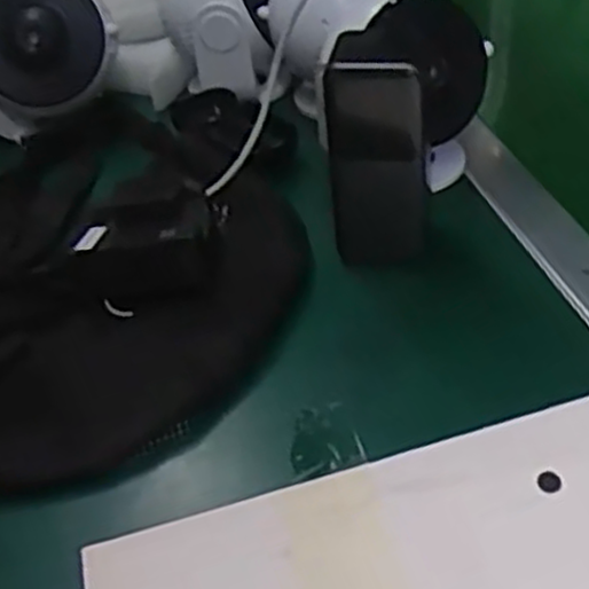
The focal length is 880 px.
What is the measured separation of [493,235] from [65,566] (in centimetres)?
31.8

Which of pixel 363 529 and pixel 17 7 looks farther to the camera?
pixel 17 7

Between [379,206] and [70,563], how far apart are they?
249mm

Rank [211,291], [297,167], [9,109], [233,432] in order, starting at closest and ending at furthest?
[233,432], [211,291], [297,167], [9,109]

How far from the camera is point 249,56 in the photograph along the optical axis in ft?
2.187

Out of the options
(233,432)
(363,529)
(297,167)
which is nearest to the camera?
(363,529)

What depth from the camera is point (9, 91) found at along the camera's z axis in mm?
665

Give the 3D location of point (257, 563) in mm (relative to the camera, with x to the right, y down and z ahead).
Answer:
(-16, 115, 378)

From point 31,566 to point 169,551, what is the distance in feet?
0.193

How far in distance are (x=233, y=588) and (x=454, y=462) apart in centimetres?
11.6

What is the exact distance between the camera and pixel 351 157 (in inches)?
18.88

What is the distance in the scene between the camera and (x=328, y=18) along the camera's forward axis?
2.013ft

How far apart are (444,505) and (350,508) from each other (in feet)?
0.137

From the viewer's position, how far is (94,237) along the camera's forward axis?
1.675ft

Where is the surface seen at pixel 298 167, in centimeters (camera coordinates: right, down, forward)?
(0.3, -8.7, 59.8)

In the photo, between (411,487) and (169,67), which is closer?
(411,487)

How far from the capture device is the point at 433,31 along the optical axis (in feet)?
1.725

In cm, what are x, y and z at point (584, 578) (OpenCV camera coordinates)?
(11.7, 11.4, 35.4)

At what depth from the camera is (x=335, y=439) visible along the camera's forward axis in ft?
1.412

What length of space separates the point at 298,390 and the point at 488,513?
117 millimetres

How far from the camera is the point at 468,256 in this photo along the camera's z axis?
542 mm

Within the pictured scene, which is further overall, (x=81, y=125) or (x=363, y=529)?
(x=81, y=125)

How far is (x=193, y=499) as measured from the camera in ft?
1.351
